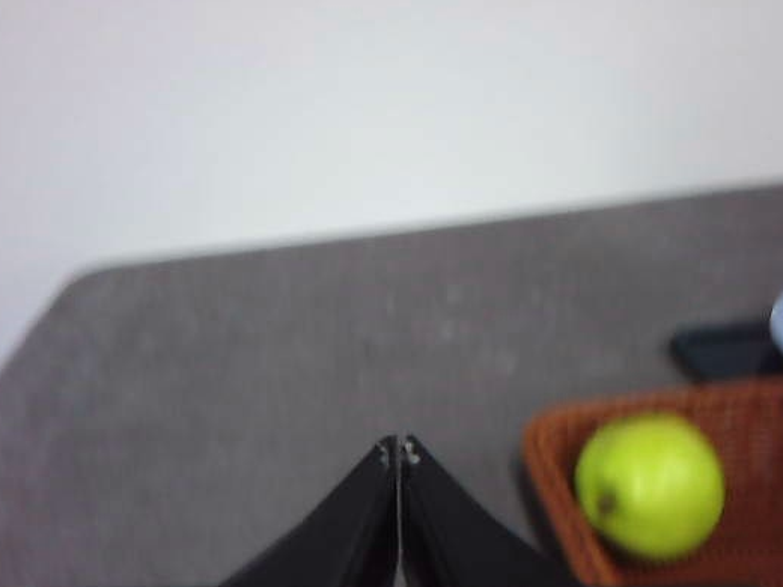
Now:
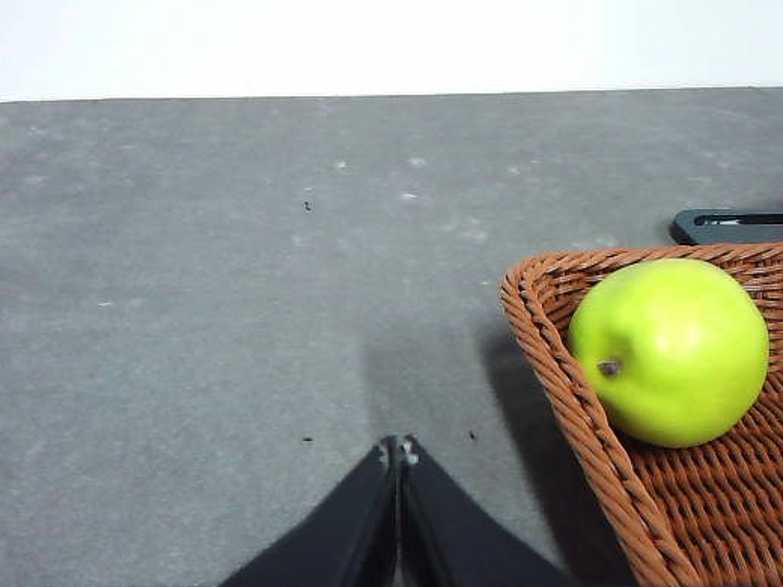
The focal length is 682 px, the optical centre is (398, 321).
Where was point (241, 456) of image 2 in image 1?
hidden
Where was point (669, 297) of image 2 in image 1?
[641, 452]
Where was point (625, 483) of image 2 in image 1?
out of view
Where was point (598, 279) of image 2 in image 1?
[597, 424]
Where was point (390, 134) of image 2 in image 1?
[428, 268]
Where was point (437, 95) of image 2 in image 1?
[466, 222]
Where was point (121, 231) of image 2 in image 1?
[220, 384]
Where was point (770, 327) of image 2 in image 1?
[741, 450]
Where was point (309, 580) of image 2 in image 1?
on the gripper
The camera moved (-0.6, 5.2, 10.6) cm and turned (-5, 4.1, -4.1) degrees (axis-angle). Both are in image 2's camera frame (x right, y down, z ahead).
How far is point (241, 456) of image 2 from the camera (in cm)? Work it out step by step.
In image 1: hidden, so can't triangulate
Depth by eye ≈ 29.5 cm
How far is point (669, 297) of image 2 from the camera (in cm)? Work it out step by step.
In image 1: (641, 452)
Lens distortion: small
Without the rotation = (641, 452) rotated by (5, -4.1, 4.1) degrees = (577, 404)
Shift in y = 404 - 297 = 107 px
Pixels from centre = 404 - 321 = 83 px
Depth = (focal length * move down - pixels from centre * move ahead) / shift = (682 * 5.2 - 83 * 10.6) / 107 = (3546.4 - 879.8) / 107 = 2666.6 / 107 = 24.9 cm
